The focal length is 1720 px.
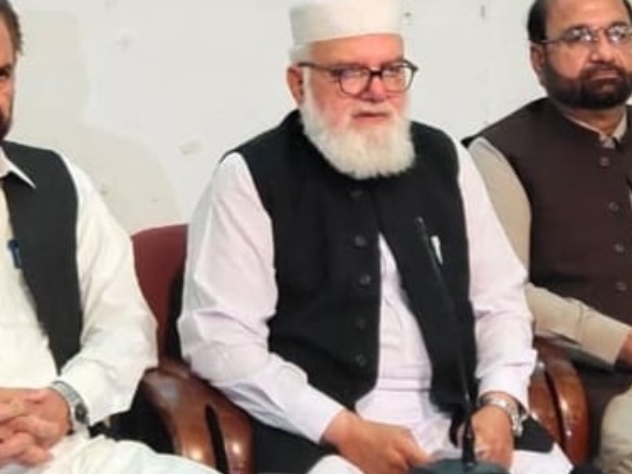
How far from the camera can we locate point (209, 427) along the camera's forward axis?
324 cm

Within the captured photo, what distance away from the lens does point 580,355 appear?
142 inches

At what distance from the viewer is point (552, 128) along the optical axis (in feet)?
12.6

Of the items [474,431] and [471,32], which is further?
[471,32]

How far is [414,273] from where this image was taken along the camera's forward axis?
3392 mm

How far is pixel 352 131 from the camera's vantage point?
3.36 m

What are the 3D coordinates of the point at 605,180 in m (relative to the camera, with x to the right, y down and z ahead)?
(0.64, -0.13, 3.80)

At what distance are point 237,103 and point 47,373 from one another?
3.40 ft

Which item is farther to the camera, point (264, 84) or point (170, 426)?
point (264, 84)

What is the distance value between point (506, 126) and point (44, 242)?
1123mm

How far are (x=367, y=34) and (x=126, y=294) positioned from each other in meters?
0.69

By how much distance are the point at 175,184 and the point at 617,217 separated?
1.03 m

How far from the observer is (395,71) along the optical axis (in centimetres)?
339

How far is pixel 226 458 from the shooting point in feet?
10.5

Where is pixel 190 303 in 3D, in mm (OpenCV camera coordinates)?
(-244, 130, 3369)

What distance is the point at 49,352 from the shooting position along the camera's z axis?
330 centimetres

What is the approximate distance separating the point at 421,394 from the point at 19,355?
30.6 inches

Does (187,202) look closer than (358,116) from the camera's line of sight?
No

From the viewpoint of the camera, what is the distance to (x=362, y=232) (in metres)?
3.39

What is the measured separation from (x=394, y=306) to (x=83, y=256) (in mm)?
619

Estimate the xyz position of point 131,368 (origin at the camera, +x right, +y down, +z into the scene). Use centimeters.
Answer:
(-35, 25, 329)
